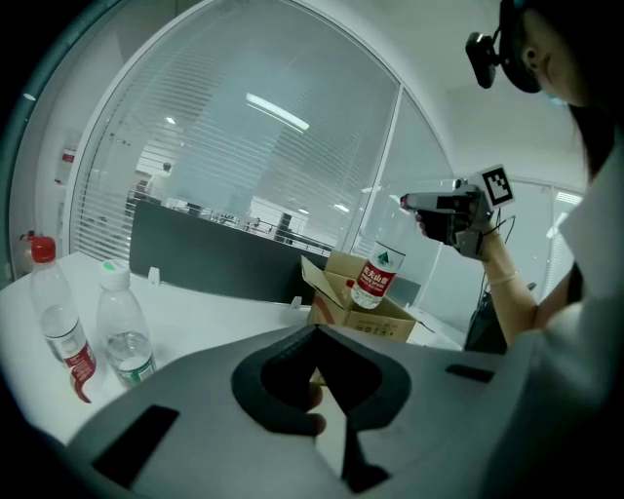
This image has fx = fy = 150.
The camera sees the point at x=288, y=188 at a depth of 550 millimetres.
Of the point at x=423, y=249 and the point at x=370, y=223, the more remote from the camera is the point at x=423, y=249.
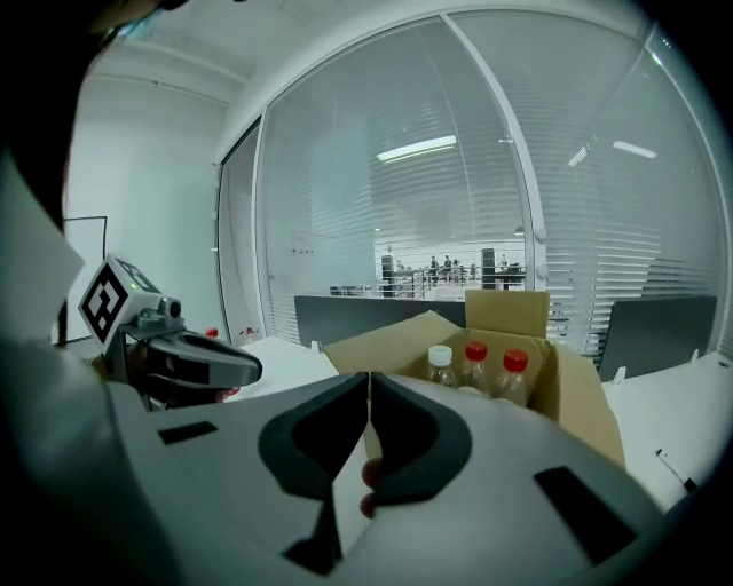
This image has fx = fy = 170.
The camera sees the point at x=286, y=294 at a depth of 879 millimetres.
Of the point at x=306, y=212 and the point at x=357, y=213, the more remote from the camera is the point at x=306, y=212.
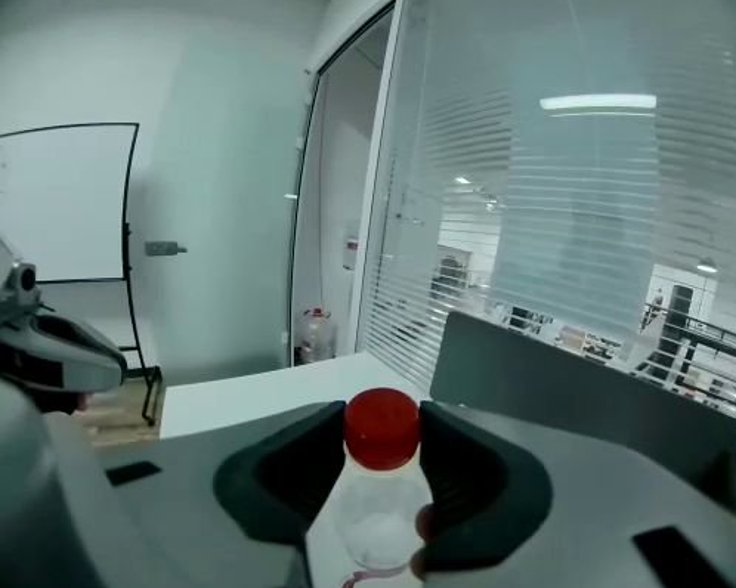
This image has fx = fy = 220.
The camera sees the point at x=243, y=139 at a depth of 1134 millimetres.
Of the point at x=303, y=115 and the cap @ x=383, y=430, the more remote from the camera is the point at x=303, y=115.
